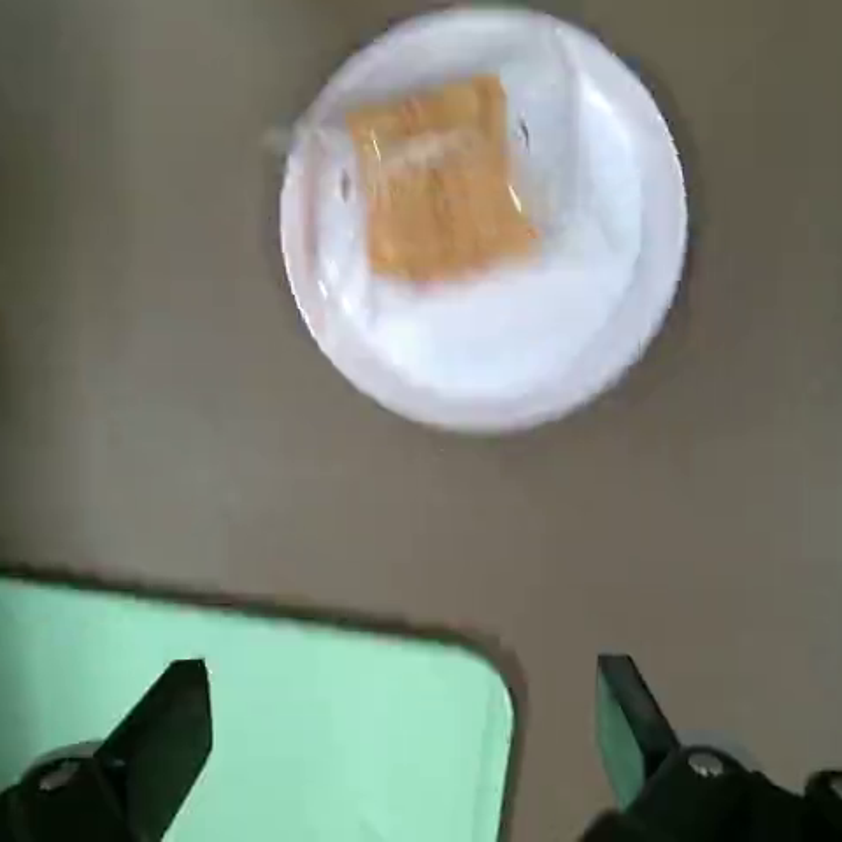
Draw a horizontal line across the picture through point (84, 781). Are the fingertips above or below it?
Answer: Above
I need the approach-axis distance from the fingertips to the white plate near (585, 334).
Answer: 17.7cm
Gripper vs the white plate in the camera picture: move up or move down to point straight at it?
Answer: Up
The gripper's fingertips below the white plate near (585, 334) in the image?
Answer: Yes
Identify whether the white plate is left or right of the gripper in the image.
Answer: Right
